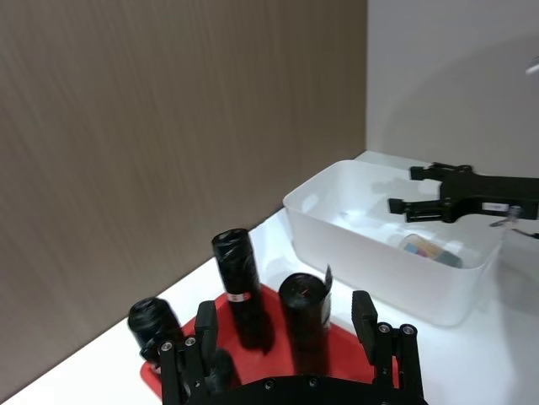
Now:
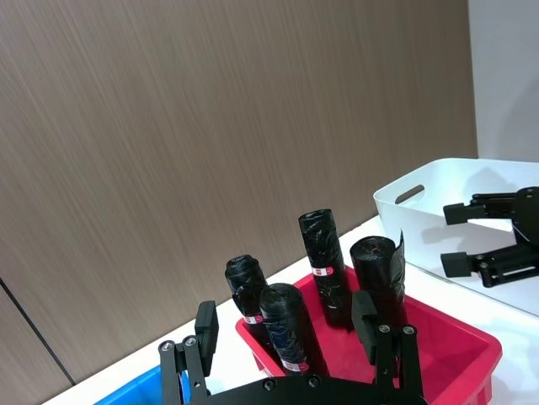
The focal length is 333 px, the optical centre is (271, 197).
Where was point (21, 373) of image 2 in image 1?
out of view
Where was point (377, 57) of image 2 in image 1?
[286, 50]
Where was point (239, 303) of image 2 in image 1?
[149, 357]
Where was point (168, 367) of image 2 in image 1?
on the gripper
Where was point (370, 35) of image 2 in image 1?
[280, 25]
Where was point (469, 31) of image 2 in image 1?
[367, 31]
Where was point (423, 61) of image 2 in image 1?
[327, 57]
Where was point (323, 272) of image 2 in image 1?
[240, 298]
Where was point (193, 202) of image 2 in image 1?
[73, 216]
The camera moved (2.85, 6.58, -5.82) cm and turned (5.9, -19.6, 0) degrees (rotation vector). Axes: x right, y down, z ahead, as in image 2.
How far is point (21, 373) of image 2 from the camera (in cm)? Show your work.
Match in image 1: out of view, so can't triangulate
Depth by eye ≈ 47.4 cm
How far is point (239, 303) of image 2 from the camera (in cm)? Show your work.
Match in image 1: (149, 357)
Lens distortion: small
Without the rotation = (149, 357) rotated by (-5.9, 19.6, 0) degrees = (265, 390)
Shift in y = 390 - 303 = 87 px
Pixels from centre = 390 - 197 = 193 px
Depth = (focal length × move down - pixels from centre × move ahead) / shift = (333 × 6.58 - 193 × (-5.82)) / 87 = (2191.14 - (-1123.26)) / 87 = 3314.4 / 87 = 38.1 cm
